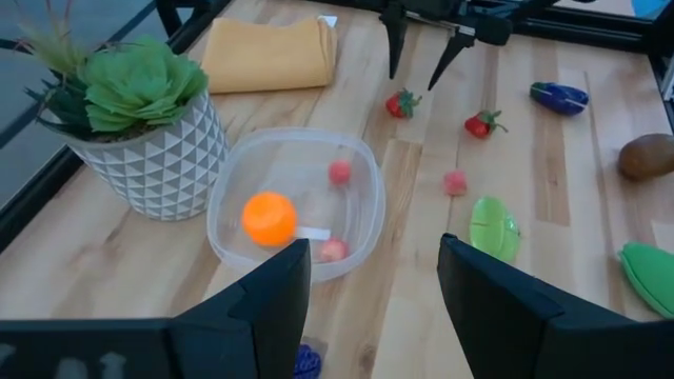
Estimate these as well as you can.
**Give an estimate of the distance between the surface at column 548, row 301 and the orange ball at pixel column 268, row 219.**
About 284 mm

**How far apart are the surface at column 134, row 71 and the surface at column 283, row 359 in real space, point to point?**
About 297 mm

**Is distance camera to the surface at column 482, row 119 smaller than 900 mm?**
Yes

